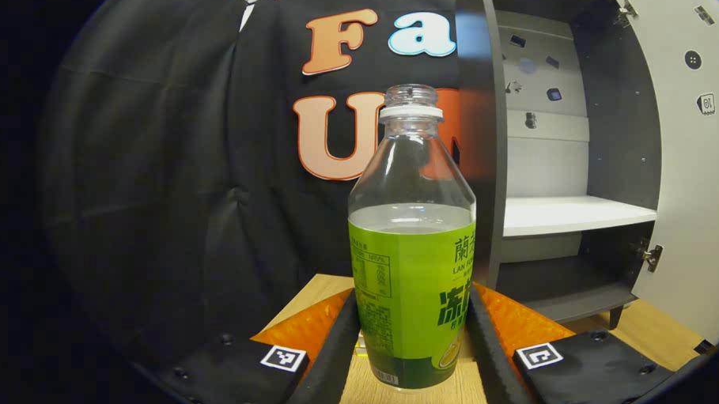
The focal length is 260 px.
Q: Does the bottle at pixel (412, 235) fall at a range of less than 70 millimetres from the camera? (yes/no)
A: No
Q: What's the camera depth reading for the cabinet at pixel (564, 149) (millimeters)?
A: 457 millimetres
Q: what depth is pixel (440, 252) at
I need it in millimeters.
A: 95 millimetres
